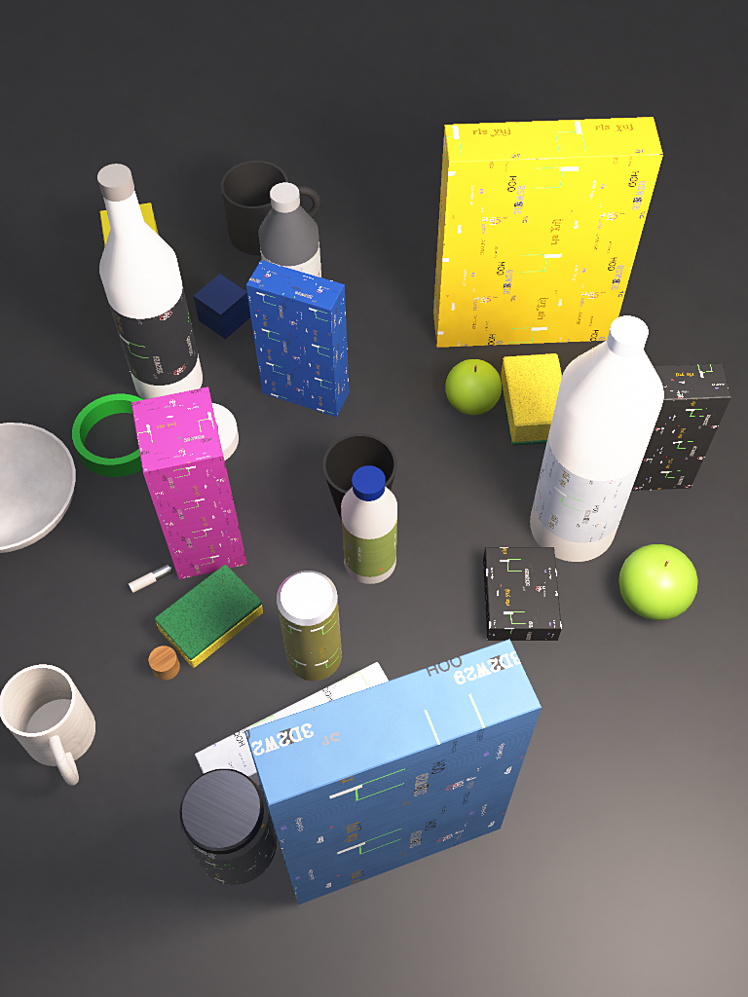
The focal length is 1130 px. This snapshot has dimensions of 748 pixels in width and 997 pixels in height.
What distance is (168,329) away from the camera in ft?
3.743

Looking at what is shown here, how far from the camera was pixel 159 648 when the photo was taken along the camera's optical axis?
1.072 meters

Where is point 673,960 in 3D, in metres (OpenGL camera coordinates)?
(0.252, -0.388, -0.946)

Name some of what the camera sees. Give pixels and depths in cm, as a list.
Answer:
- box (540,228): 113.0 cm
- battery (150,578): 112.4 cm

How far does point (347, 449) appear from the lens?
1.137 m

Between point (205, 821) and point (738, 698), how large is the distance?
0.512m

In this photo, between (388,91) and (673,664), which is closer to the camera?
(673,664)

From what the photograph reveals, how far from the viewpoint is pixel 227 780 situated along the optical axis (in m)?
0.911

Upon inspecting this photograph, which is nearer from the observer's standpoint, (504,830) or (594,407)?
(594,407)

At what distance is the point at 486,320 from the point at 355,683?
0.448 m

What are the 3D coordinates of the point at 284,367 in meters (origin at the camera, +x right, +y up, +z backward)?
(-0.094, 0.139, -1.193)

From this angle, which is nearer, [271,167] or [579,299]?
[579,299]

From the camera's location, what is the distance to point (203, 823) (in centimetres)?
89.4

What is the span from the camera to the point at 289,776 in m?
0.720

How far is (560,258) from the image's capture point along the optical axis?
3.835 feet

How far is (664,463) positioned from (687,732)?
270 millimetres

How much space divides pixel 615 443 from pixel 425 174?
612 mm

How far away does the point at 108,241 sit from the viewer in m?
1.068
